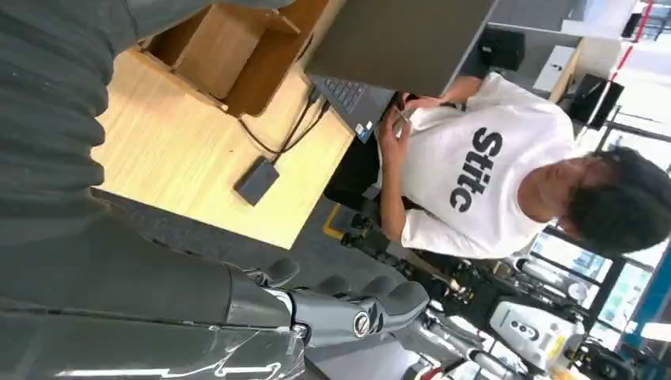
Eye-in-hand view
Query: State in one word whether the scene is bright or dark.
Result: Bright
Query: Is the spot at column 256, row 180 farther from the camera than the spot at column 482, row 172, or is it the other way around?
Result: The spot at column 482, row 172
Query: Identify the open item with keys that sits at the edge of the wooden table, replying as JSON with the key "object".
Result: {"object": "laptop"}
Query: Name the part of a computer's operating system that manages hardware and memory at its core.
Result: The kernel
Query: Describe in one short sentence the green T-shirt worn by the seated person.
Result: The T-shirt is white, not green, with dark lettering on the front.
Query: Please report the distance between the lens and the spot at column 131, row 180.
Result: Approx. 40.5 cm
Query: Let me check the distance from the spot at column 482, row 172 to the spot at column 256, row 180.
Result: Approx. 59.8 cm
